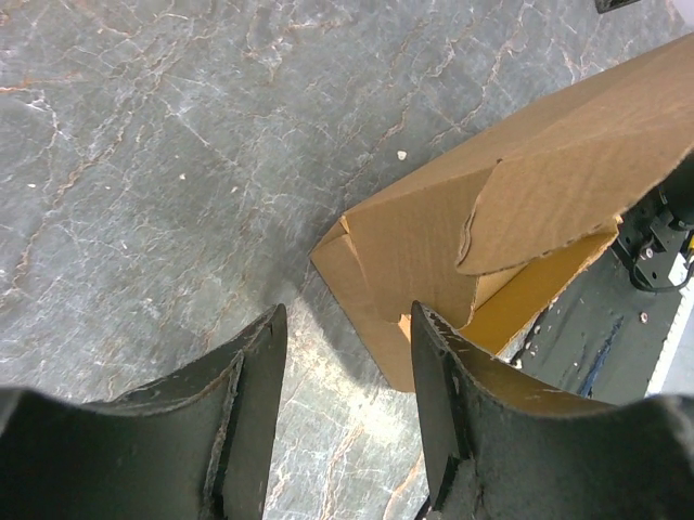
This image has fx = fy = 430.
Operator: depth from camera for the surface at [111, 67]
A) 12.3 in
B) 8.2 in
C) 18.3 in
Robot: B)
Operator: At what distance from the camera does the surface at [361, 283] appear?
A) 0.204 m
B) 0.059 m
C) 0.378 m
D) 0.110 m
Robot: A)
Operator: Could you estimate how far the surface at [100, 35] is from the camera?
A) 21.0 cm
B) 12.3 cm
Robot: A)
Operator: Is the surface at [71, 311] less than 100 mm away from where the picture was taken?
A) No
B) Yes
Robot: A)
